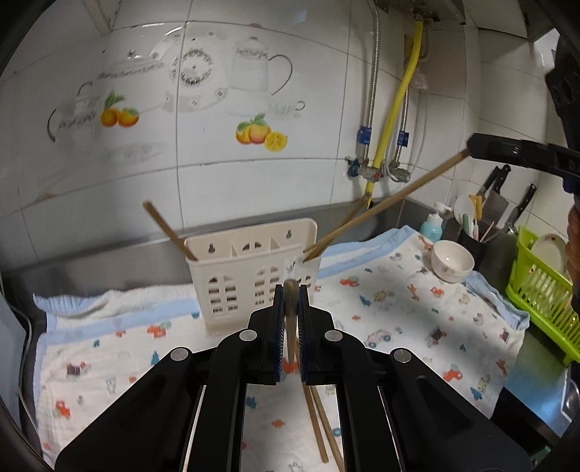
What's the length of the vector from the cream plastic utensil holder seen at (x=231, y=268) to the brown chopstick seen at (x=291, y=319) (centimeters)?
16.6 cm
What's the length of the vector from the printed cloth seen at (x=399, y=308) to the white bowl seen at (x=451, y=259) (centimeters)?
26.3 cm
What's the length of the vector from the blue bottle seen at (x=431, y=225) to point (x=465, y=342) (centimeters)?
34.0 cm
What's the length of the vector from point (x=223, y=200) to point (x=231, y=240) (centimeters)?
10.4 cm
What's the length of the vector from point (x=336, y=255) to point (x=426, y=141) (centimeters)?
45.2 cm
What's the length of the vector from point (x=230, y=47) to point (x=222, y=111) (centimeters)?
11.4 cm
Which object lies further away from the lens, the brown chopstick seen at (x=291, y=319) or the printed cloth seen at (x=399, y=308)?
the printed cloth
